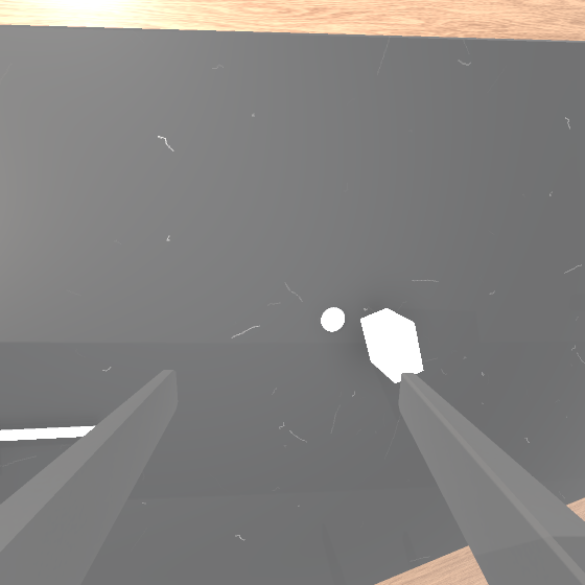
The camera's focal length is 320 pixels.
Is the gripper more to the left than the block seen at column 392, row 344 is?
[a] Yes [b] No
a
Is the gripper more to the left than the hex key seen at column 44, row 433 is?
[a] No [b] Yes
a
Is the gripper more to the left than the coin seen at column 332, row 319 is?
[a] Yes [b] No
a
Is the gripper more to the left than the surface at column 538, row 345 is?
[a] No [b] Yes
b
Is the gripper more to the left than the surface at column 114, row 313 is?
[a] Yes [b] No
b
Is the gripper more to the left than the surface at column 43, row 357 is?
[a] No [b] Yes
a
